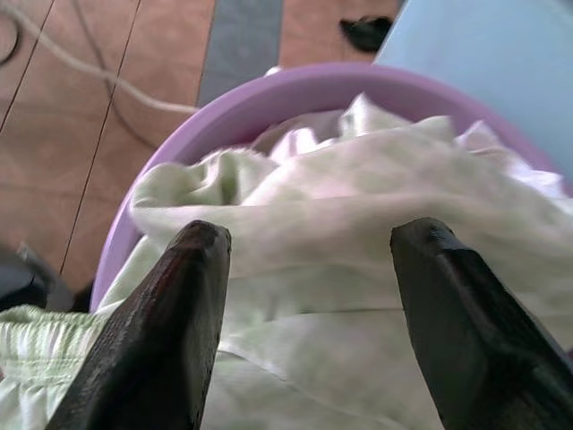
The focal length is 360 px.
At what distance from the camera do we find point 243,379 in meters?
0.121

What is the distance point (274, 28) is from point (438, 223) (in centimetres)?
100.8

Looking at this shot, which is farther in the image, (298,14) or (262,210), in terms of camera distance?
(298,14)

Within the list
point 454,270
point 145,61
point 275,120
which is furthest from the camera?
point 145,61

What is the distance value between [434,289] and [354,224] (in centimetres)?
4.9

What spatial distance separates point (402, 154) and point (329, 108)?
0.099 meters

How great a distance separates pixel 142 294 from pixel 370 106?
19.3 centimetres

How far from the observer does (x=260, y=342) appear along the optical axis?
0.416ft

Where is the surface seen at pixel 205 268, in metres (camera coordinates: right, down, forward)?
(-0.017, 0.012, 0.074)

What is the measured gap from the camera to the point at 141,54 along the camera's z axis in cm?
89.1

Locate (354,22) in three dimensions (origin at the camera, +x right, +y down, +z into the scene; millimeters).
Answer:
(187, -532, 1014)

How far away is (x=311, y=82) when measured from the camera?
21.8 cm

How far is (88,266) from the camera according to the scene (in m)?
0.711

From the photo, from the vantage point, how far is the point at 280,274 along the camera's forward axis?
0.132m

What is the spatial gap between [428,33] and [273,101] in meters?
0.172

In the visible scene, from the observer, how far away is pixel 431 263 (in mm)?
77

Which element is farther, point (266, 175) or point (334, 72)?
point (334, 72)

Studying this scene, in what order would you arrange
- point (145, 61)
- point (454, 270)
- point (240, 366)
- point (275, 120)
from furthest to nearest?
point (145, 61)
point (275, 120)
point (240, 366)
point (454, 270)

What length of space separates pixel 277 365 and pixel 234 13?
1036 millimetres

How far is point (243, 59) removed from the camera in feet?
3.044

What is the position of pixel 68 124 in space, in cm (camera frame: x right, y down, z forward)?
(-49.4, -19.4, 80.5)

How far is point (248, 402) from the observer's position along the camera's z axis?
118mm

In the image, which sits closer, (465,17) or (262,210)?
(262,210)
